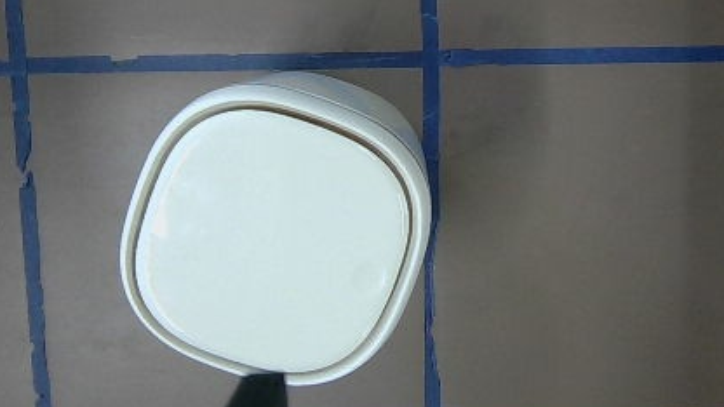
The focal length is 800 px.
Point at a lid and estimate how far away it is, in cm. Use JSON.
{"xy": [274, 246], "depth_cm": 35.7}
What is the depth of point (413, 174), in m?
0.362
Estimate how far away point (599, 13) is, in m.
0.489
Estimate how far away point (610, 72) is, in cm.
49.4
